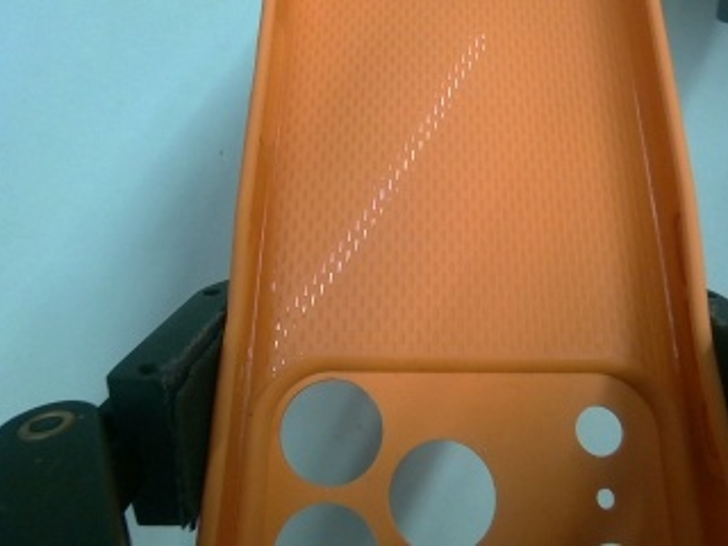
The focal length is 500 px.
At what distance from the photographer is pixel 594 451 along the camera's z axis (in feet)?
0.495

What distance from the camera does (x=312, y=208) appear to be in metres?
0.085

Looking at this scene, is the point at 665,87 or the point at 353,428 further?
the point at 353,428

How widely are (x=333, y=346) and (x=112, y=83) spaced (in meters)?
0.159

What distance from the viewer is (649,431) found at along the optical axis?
6.7cm

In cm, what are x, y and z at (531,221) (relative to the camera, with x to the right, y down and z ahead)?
(2.8, -0.9, 8.0)

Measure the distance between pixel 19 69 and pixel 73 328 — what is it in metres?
0.098

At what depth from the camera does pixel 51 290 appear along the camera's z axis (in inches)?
6.45

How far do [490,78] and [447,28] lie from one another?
15 mm

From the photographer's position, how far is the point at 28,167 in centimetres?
17.5

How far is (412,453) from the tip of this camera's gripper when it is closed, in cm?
6.2

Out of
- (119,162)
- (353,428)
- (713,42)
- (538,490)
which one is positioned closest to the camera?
(538,490)

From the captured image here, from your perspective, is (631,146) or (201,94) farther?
(201,94)

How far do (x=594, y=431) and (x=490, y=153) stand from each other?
0.369ft

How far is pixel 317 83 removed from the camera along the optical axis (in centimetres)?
9.3

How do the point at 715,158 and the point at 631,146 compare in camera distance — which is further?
the point at 715,158

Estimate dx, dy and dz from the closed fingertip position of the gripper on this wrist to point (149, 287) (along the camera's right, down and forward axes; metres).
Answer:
(-0.088, -0.003, 0.052)

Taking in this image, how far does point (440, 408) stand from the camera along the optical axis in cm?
7.3

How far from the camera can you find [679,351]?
6.9 cm

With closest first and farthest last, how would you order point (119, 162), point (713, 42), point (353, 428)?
point (353, 428)
point (119, 162)
point (713, 42)

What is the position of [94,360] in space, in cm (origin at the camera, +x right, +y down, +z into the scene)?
(-8.2, 2.7, 15.8)

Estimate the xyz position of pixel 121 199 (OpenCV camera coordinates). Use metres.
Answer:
(-0.081, -0.025, 0.173)

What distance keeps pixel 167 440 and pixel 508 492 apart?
0.047 meters

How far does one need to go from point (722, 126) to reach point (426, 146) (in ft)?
0.558

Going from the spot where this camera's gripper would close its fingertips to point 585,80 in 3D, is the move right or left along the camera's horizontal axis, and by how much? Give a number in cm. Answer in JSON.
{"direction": "right", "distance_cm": 2.1}

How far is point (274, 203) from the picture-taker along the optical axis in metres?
0.086

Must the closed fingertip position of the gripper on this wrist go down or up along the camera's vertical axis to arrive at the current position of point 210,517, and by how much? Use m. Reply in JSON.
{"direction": "down", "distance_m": 0.024}
